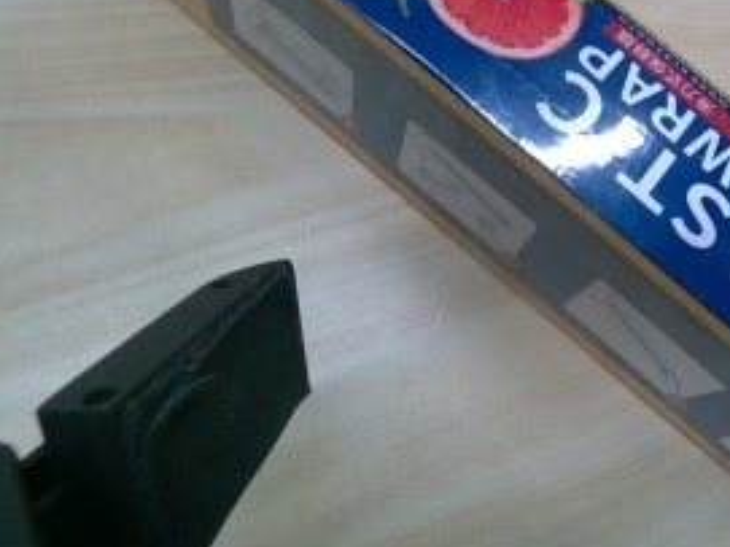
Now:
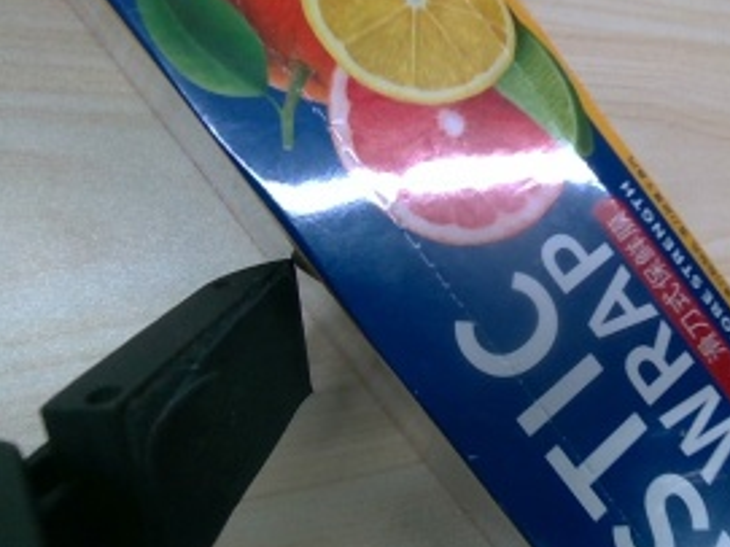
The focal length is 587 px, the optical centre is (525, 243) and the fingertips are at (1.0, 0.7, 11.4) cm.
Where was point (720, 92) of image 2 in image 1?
[670, 10]
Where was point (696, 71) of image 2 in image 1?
out of view
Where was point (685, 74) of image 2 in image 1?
[640, 1]
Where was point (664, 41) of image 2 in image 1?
out of view
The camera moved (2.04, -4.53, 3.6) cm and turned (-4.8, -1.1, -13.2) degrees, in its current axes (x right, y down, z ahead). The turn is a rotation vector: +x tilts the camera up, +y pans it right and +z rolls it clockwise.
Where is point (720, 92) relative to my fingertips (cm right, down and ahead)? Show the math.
Match in image 1: (670, 10)
Lens distortion: small
Corrected for the turn = (670, 10) rotated by (4.8, 1.1, 13.2) degrees = (745, -7)
Parallax in y = -7 − 92 = -99 px
Pixels from centre = -7 − 243 = -250 px
Depth = (focal length × move down − pixels from centre × move ahead) ÷ parallax = (587 × (-4.53) − (-250) × 3.6) ÷ (-99) = (-2659.11 − (-900)) ÷ (-99) = -1759.11 ÷ (-99) = 17.8 cm
Right of the camera = (x − centre x) × depth ÷ focal length = (720 − 525) × 17.8 ÷ 587 = 5.9 cm
Down from the camera = (y − centre y) × depth ÷ focal length = (92 − 243) × 17.8 ÷ 587 = -4.6 cm
From the fingertips = (right, down, depth) − fingertips = (5.9, -4.6, 17.8) − (1.0, 0.7, 11.4) = (4.9, -5.3, 6.4) cm
Would the fingertips close on that exact spot? no
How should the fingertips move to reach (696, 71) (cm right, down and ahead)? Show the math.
Match in image 1: out of view, so can't triangulate
Depth by eye ≈ 17.4 cm
Right of the camera = (x − centre x) × depth ÷ focal length = (696 − 525) × 17.4 ÷ 587 = 5.1 cm
Down from the camera = (y − centre y) × depth ÷ focal length = (71 − 243) × 17.4 ÷ 587 = -5.1 cm
From the fingertips = (right, down, depth) − fingertips = (5.1, -5.1, 17.4) − (1.0, 0.7, 11.4) = (4.1, -5.8, 6.0) cm
Would the fingertips close on that exact spot? no
